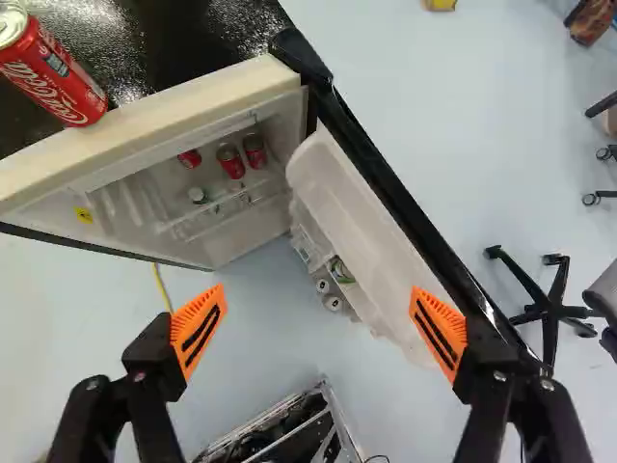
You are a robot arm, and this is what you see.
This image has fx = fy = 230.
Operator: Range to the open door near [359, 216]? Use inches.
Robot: That's 14.6 in.
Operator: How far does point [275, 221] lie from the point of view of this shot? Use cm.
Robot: 101.0 cm from the camera.
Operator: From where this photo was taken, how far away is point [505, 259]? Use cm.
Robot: Approximately 106.6 cm.
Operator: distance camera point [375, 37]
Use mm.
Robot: It's about 1389 mm away.
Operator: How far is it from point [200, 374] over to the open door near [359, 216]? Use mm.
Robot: Estimated: 965 mm.
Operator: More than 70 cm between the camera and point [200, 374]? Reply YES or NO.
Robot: YES
